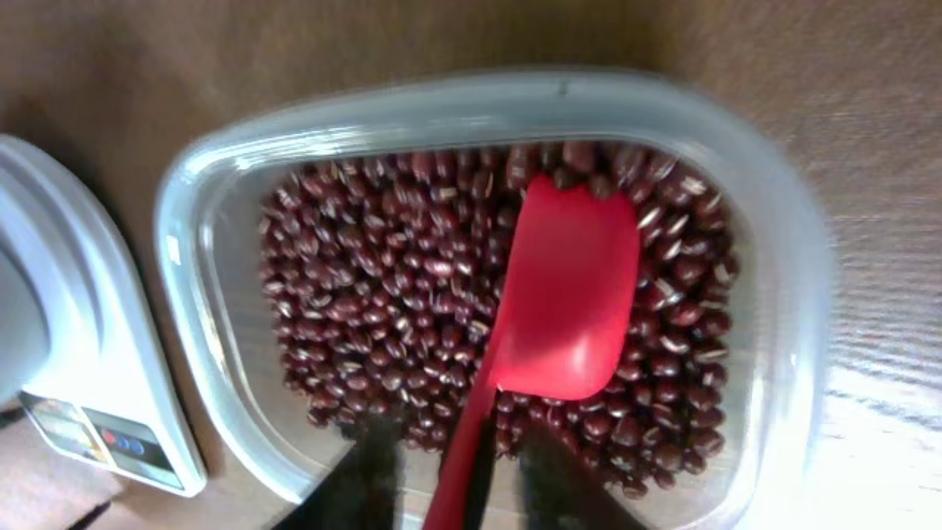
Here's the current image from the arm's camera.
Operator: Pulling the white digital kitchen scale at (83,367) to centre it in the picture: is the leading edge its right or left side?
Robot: right
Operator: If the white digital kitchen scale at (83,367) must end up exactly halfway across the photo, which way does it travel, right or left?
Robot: right
